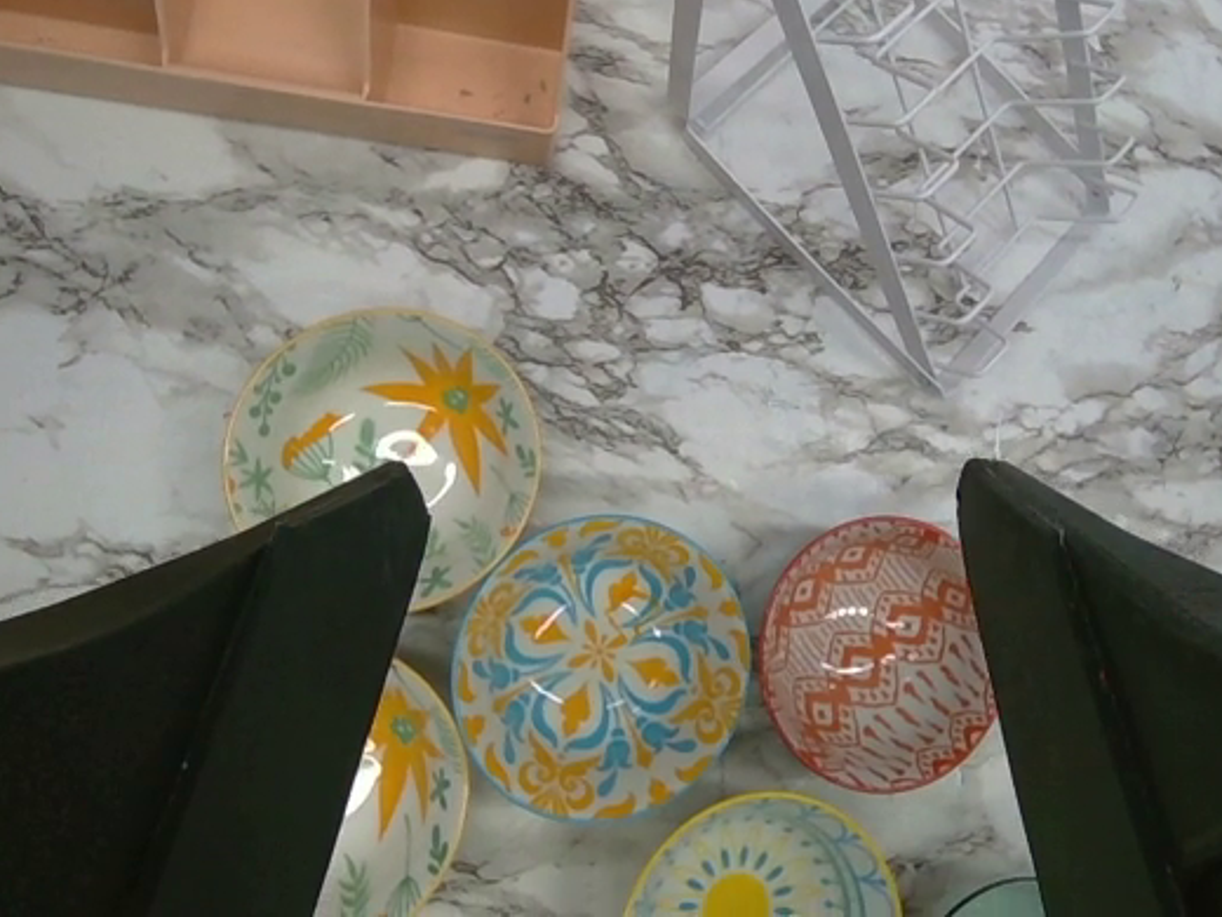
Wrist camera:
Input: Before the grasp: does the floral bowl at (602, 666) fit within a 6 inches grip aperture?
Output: yes
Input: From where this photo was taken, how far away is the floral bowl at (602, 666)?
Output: Estimated at 16.4 inches.
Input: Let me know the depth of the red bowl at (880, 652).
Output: The red bowl at (880, 652) sits about 17.6 inches away.
